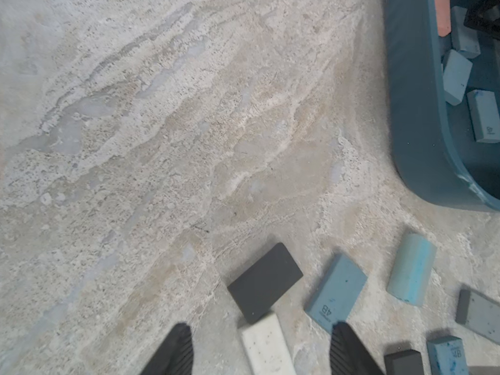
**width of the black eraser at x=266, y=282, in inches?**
1.0 inches

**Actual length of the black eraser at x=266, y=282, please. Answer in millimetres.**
44 millimetres

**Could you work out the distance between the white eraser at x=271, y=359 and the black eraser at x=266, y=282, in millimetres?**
41 millimetres

